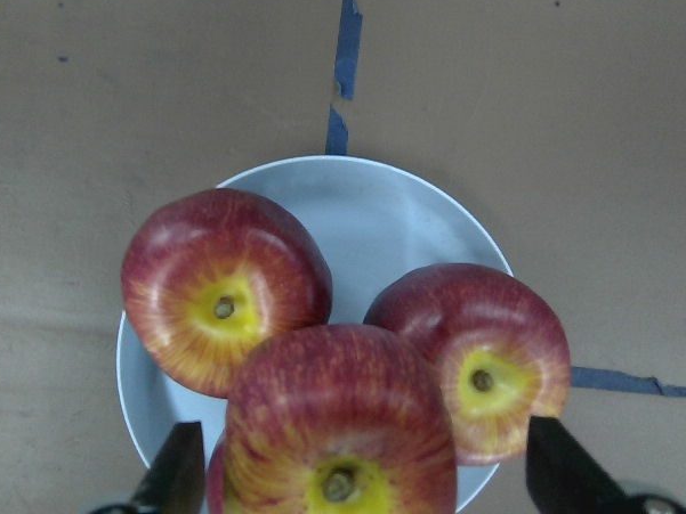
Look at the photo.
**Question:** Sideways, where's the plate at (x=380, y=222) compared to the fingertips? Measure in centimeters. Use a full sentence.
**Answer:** Relative to the jaws, the side-to-side position of the plate at (x=380, y=222) is 1.3 cm right.

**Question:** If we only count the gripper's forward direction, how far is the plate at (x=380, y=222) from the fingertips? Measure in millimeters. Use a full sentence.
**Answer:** Moving straight along its axis, the tool tip reaches the level of the plate at (x=380, y=222) after 84 mm.

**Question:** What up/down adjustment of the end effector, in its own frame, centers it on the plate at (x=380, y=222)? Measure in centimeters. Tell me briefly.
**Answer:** Shift 5.8 cm up.

